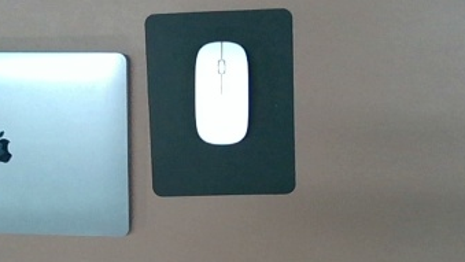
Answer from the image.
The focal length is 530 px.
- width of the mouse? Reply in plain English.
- Maybe 5.9 cm.
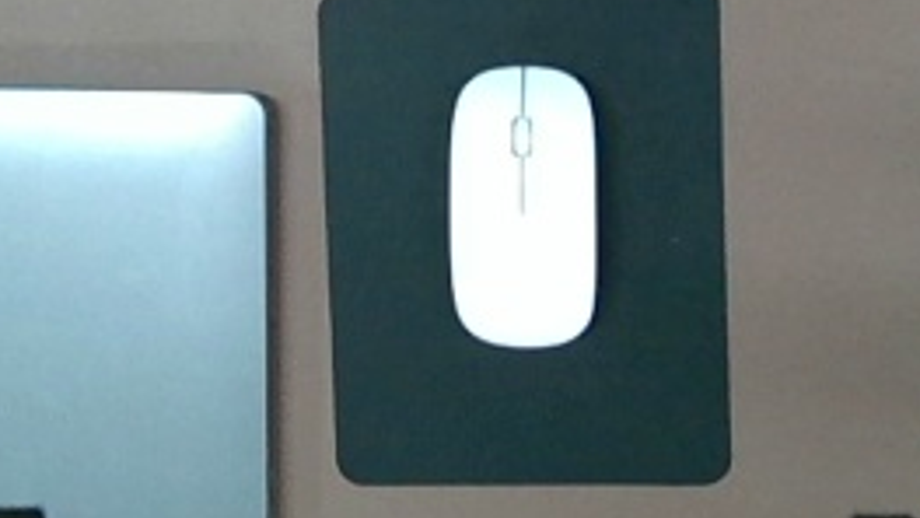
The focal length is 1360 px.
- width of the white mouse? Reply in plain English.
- Maybe 5.6 cm.
